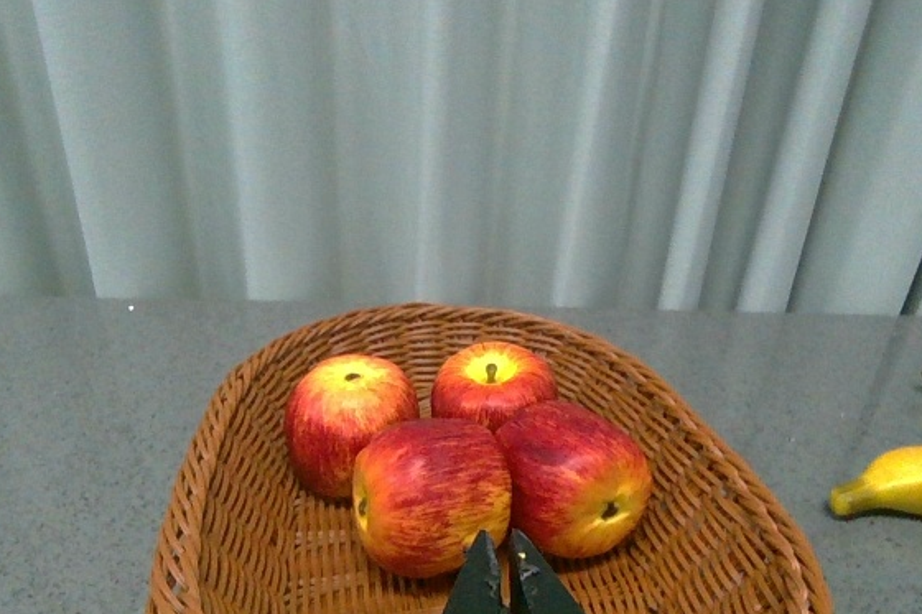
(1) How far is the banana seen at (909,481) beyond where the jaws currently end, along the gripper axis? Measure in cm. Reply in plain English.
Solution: Along the tool axis, the banana seen at (909,481) sits beyond the tool tip by 20.7 cm.
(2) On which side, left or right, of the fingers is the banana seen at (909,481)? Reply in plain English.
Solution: To grasp the banana seen at (909,481), the jaws have to slide right.
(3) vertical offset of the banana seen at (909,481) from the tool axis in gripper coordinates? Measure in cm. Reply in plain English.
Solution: The up/down move of the end effector in its own frame that lines it up with the banana seen at (909,481) is 14.5 cm down.
